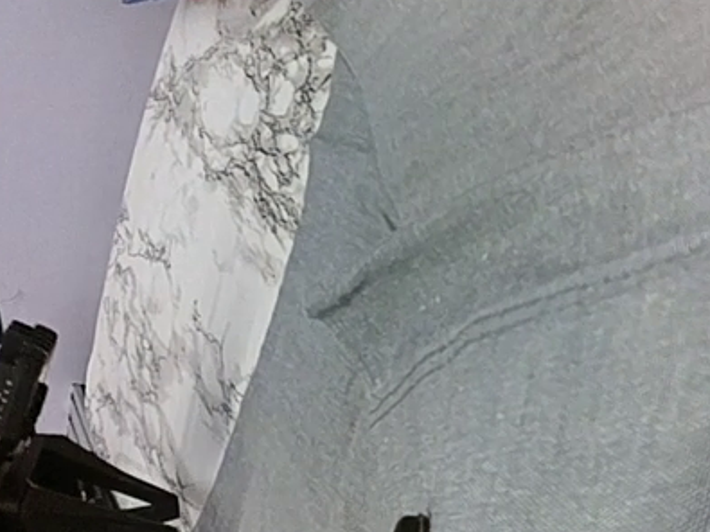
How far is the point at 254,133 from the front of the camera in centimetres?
36.3

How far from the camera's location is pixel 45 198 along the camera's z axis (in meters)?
0.60

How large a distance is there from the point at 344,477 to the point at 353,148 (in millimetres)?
138

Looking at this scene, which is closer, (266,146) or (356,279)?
(356,279)

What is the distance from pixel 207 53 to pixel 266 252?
21.3 cm

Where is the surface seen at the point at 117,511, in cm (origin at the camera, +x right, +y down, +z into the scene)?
(-12.0, 12.2, 27.8)

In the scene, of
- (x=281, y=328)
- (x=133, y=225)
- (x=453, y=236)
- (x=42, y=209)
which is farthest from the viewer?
(x=42, y=209)

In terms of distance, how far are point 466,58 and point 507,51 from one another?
0.72 inches

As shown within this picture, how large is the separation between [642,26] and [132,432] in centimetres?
47.3

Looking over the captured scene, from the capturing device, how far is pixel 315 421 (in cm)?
26.4

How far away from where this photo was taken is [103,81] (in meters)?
0.60

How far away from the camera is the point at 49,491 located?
26.7cm

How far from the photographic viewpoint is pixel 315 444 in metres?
0.26

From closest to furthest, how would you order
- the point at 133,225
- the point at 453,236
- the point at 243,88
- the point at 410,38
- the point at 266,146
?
the point at 453,236
the point at 410,38
the point at 266,146
the point at 243,88
the point at 133,225

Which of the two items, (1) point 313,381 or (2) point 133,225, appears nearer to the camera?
(1) point 313,381

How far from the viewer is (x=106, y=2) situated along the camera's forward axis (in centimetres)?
57.4

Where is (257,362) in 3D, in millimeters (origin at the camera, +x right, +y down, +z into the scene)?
(-50, 50, 316)

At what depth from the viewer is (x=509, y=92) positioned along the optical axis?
0.646 ft

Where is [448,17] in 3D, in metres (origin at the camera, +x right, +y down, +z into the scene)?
(0.035, -0.097, 0.225)

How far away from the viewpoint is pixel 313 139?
0.29 meters

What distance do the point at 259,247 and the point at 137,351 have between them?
215 millimetres

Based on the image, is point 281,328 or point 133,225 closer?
point 281,328

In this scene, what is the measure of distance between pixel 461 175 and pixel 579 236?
0.06 meters
